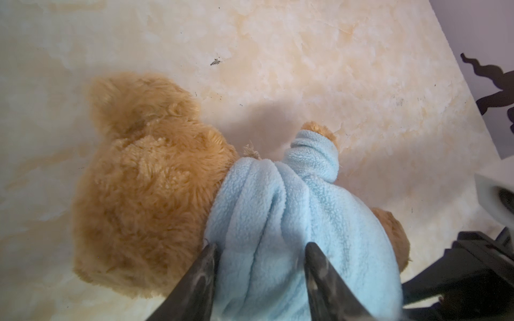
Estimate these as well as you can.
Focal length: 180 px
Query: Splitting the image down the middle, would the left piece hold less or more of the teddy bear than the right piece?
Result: more
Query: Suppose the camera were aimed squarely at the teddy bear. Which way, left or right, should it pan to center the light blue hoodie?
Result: right
